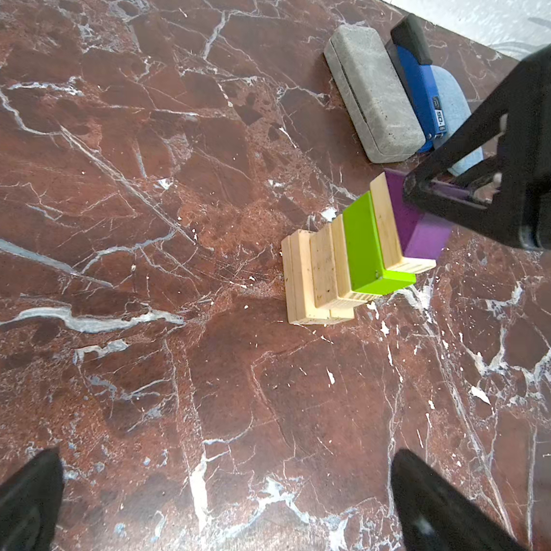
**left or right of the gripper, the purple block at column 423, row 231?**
Right.

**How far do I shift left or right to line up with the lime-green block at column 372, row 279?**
Just about 9.7 cm right.

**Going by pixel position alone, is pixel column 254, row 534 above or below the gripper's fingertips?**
In the 2D image, pixel column 254, row 534 is below the gripper's fingertips.

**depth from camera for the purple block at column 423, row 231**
19.4 cm, roughly.

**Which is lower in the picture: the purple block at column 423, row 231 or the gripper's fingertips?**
In the picture, the gripper's fingertips appear lower than the purple block at column 423, row 231.

